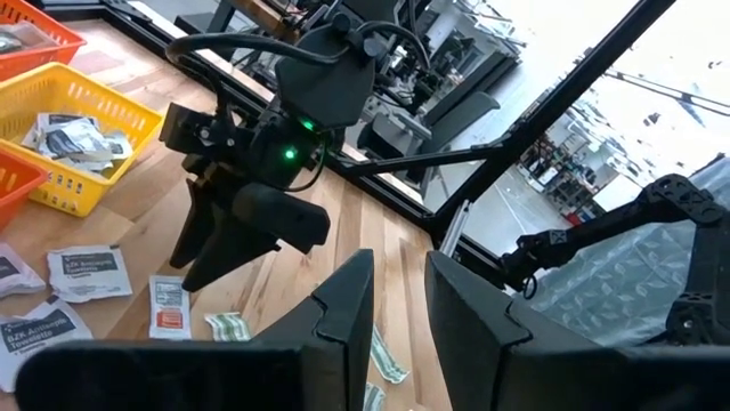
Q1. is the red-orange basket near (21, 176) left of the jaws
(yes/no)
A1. yes

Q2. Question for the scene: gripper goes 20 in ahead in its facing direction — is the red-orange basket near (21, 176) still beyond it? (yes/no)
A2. no

